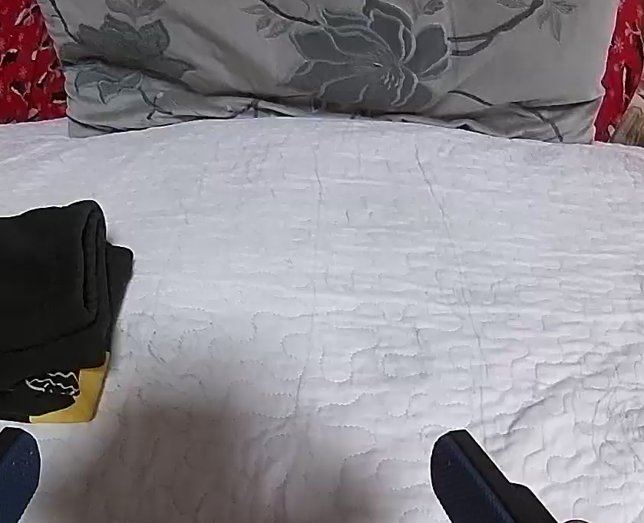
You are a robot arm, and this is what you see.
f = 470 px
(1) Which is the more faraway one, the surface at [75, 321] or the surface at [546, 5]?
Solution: The surface at [546, 5]
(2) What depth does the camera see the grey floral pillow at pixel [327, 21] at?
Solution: Roughly 407mm
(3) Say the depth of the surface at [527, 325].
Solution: Roughly 279mm
